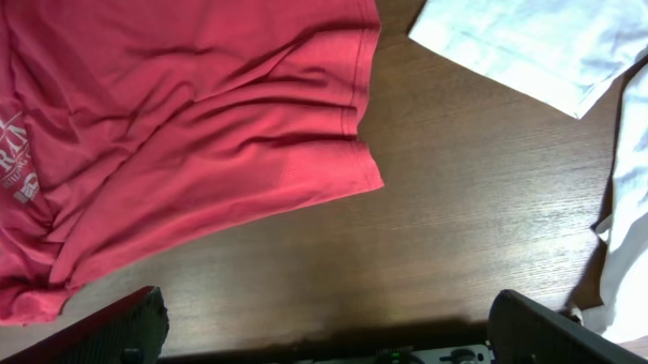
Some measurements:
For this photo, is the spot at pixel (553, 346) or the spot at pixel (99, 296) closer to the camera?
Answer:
the spot at pixel (553, 346)
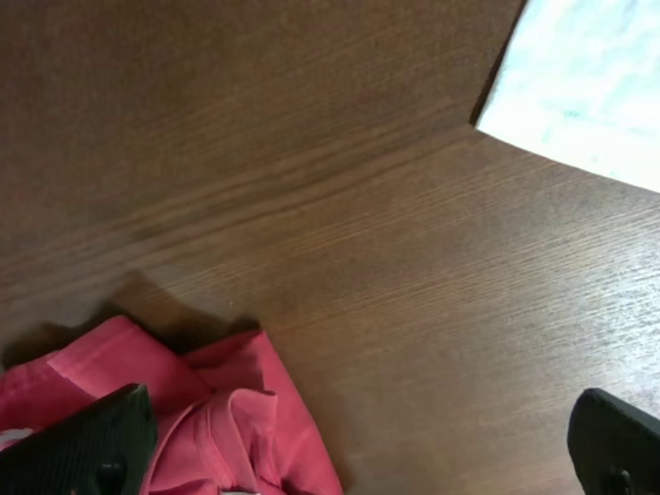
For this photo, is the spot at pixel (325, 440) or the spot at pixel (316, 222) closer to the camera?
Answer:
the spot at pixel (316, 222)
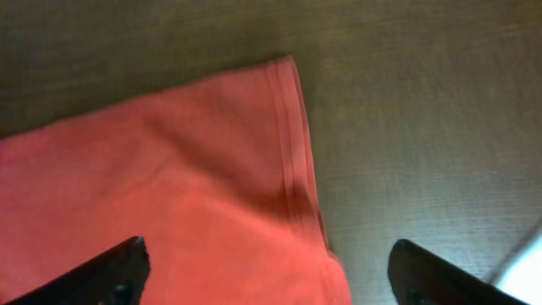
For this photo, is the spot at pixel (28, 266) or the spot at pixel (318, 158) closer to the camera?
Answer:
the spot at pixel (318, 158)
